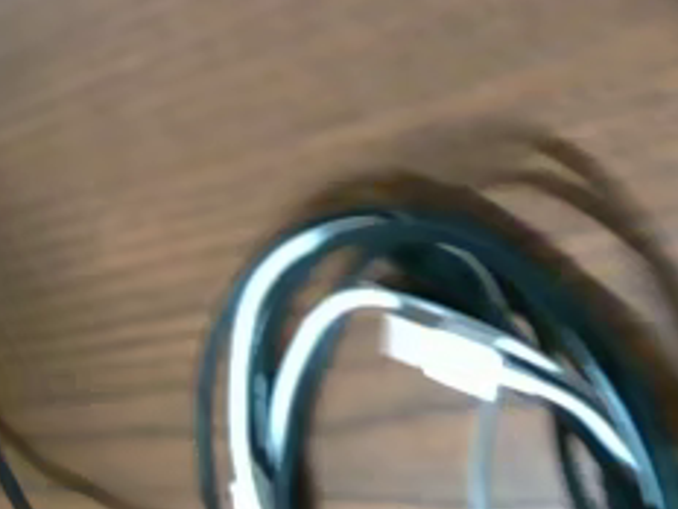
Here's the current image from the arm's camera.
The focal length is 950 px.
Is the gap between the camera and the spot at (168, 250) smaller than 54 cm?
Yes.

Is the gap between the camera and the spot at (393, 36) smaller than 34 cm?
Yes.

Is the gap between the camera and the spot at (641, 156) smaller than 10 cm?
No.

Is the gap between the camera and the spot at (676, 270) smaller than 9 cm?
No.

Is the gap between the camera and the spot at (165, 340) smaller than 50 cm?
Yes.

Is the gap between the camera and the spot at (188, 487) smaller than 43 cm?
Yes.

